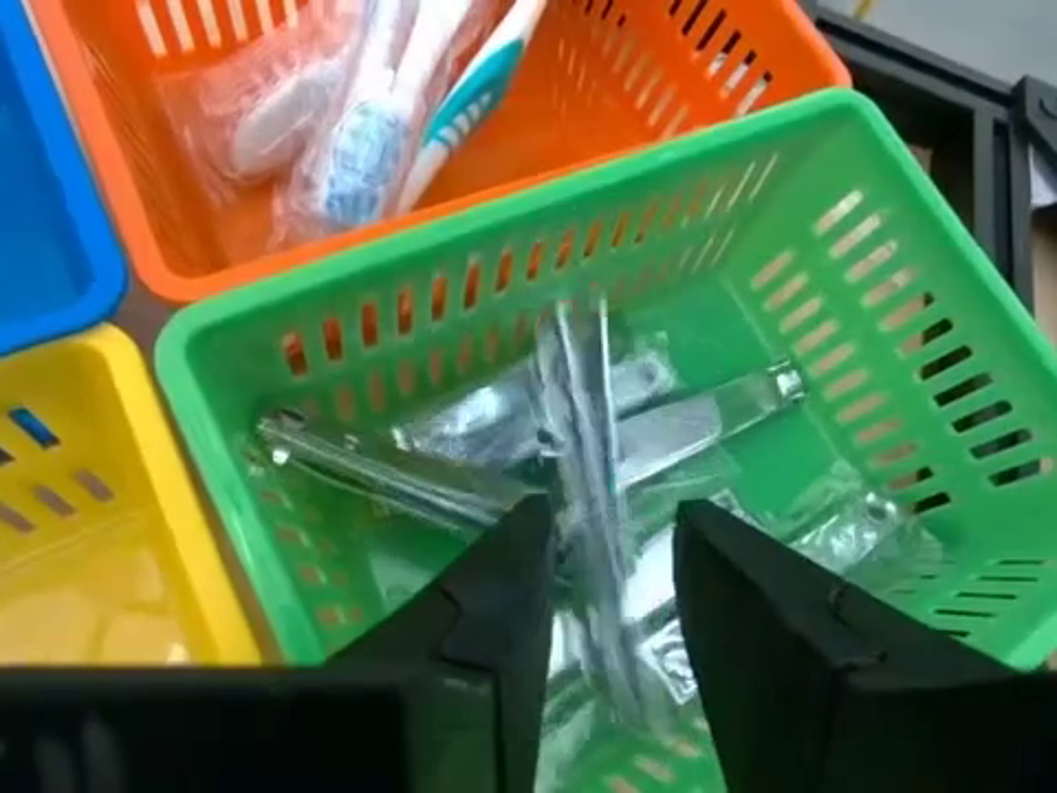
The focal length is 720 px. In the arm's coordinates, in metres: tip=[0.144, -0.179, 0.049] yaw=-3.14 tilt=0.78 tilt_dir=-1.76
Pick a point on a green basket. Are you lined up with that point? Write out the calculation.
Green basket: pixel (934, 397)
Going straight down, the gripper lands at: (549, 573)
Offset right in the picture: about 0.085 m
Offset up in the picture: about 0.038 m
Picture right, in the arm's axes = (cos(yaw), sin(yaw)) = (cos(-3.14), sin(-3.14)) = (-1.000, -0.002)
Picture up, in the arm's axes = (-sin(yaw), cos(yaw)) = (0.002, -1.000)
Move = offset right * picture right + offset up * picture up = 0.085 * (-1.000, -0.002) + 0.038 * (0.002, -1.000) = (-0.085, -0.038) m
Target = tip + move = (0.144, -0.179) + (-0.085, -0.038) = (0.059, -0.217) m
Distance to move = sqrt((-0.085)^2 + (-0.038)^2) = 0.093 m
Lined up (within 0.02 m)? 0.093 >= 0.02, so no
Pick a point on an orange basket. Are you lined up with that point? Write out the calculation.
Orange basket: pixel (716, 64)
Going straight down, the gripper lands at: (549, 573)
Offset right in the picture: about 0.036 m
Offset up in the picture: about 0.121 m
Picture right, in the arm's axes = (cos(yaw), sin(yaw)) = (cos(-3.14), sin(-3.14)) = (-1.000, -0.002)
Picture up, in the arm's axes = (-sin(yaw), cos(yaw)) = (0.002, -1.000)
Move = offset right * picture right + offset up * picture up = 0.036 * (-1.000, -0.002) + 0.121 * (0.002, -1.000) = (-0.036, -0.121) m
Target = tip + move = (0.144, -0.179) + (-0.036, -0.121) = (0.108, -0.300) m
Distance to move = sqrt((-0.036)^2 + (-0.121)^2) = 0.126 m
Lined up (within 0.02 m)? 0.126 >= 0.02, so no
